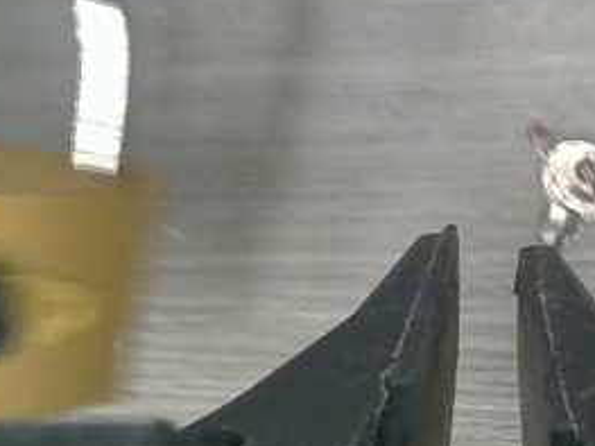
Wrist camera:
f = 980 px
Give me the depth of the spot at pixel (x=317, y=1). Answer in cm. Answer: Approximately 24.6cm.
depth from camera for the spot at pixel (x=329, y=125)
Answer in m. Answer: Approximately 0.247m.
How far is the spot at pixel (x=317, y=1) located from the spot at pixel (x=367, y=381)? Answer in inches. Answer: Approximately 6.7in.
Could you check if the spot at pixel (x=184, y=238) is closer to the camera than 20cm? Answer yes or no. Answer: No.
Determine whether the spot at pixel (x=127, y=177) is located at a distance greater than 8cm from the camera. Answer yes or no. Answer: Yes.
